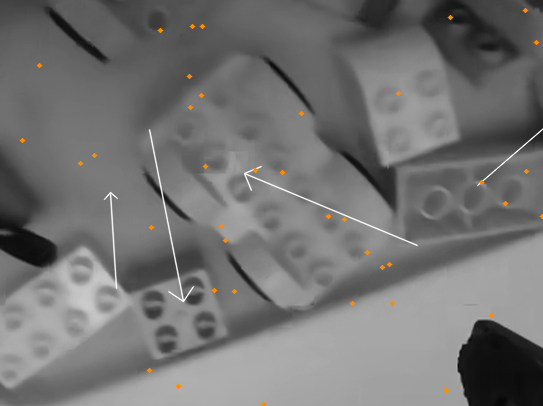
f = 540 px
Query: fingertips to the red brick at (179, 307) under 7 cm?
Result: no
